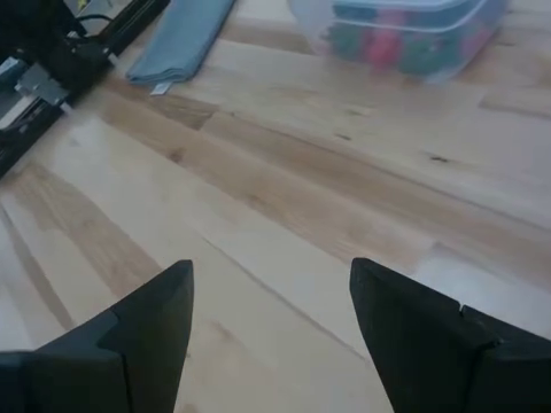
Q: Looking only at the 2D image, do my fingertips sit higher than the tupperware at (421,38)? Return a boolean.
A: False
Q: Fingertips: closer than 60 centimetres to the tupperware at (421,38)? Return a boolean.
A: True
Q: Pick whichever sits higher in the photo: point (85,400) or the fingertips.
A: The fingertips
